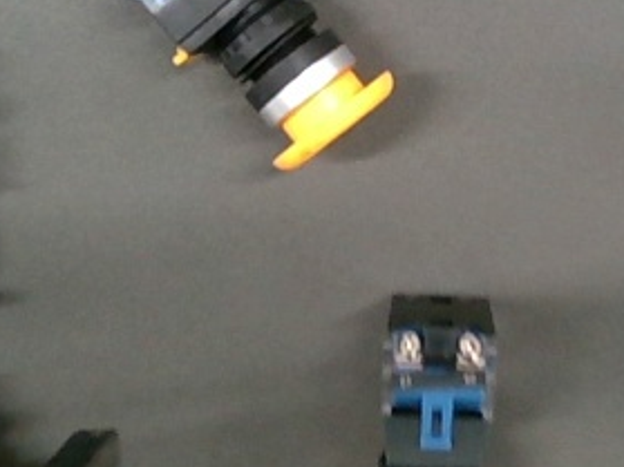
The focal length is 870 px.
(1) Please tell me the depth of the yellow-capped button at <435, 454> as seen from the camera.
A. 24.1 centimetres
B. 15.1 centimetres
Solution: A
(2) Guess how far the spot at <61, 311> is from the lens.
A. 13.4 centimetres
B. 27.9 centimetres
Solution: B
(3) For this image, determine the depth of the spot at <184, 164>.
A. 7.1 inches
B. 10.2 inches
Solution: B
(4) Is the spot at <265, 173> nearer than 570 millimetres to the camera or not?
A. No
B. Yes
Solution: B
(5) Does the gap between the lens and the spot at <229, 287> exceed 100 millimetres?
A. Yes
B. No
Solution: A
